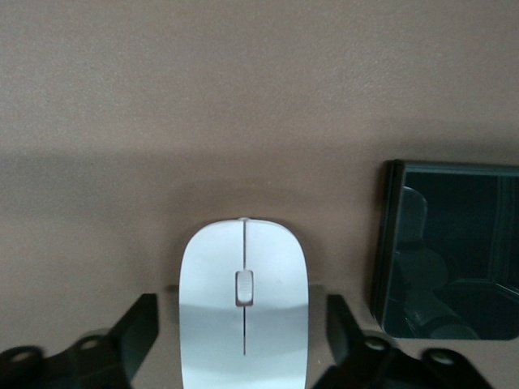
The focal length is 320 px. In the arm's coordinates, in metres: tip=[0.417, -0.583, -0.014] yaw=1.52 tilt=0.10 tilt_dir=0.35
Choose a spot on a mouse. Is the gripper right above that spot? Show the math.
Mouse: pixel (243, 313)
Where the gripper would land: (242, 316)
Error right in the image: about 0.002 m
Error up in the image: about 0.018 m
Image right, in the arm's axes = (cos(yaw), sin(yaw)) = (cos(1.52), sin(1.52)) = (0.051, 0.999)
Image up, in the arm's axes = (-sin(yaw), cos(yaw)) = (-0.999, 0.051)
Move = error right * image right + error up * image up = 0.002 * (0.051, 0.999) + 0.018 * (-0.999, 0.051) = (-0.018, 0.003) m
New position = tip + move = (0.417, -0.583) + (-0.018, 0.003) = (0.399, -0.580) m
Distance to move = sqrt((-0.018)^2 + 0.003^2) = 0.018 m
Lined up (within 0.02 m)? 0.018 < 0.02, so yes
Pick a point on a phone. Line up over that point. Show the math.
Phone: pixel (448, 247)
Where the gripper would land: (242, 316)
Error right in the image: about 0.094 m
Error up in the image: about 0.042 m
Image right, in the arm's axes = (cos(yaw), sin(yaw)) = (cos(1.52), sin(1.52)) = (0.051, 0.999)
Image up, in the arm's axes = (-sin(yaw), cos(yaw)) = (-0.999, 0.051)
Move = error right * image right + error up * image up = 0.094 * (0.051, 0.999) + 0.042 * (-0.999, 0.051) = (-0.037, 0.096) m
New position = tip + move = (0.417, -0.583) + (-0.037, 0.096) = (0.380, -0.487) m
Distance to move = sqrt((-0.037)^2 + 0.096^2) = 0.103 m
Lined up before moving (within 0.02 m)? 0.103 >= 0.02, so no
